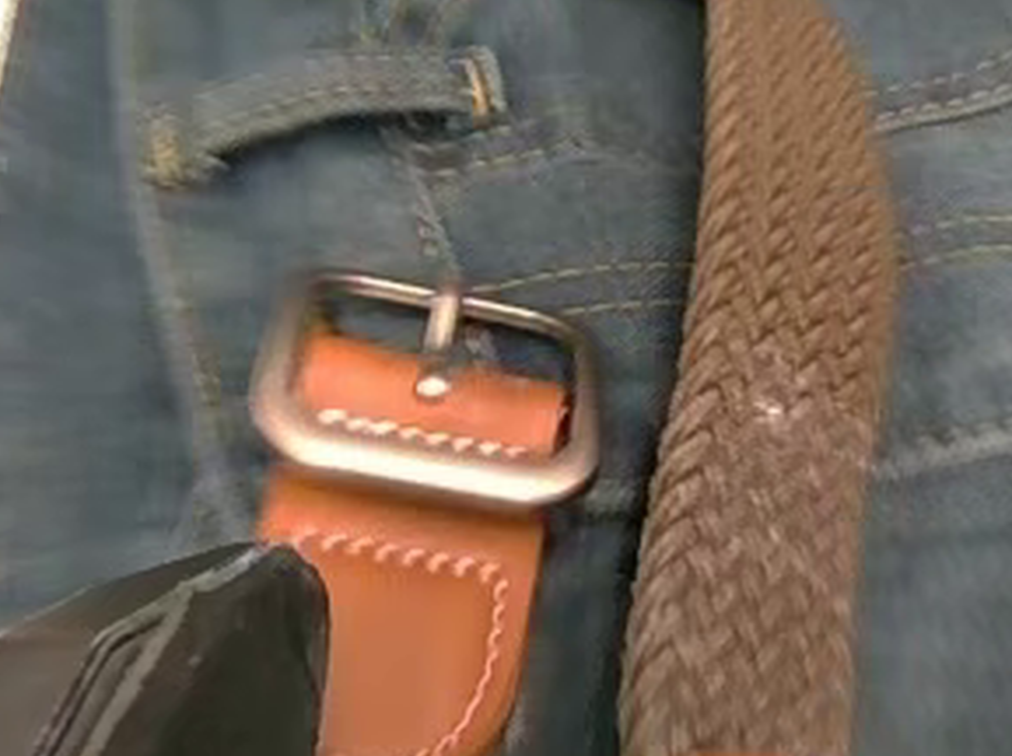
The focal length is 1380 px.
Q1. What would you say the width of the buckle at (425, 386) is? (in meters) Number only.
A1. 0.04

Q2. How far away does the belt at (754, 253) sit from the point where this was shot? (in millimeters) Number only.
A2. 153

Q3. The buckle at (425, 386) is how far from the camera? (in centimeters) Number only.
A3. 15

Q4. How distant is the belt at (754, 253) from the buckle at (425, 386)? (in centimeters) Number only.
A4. 4

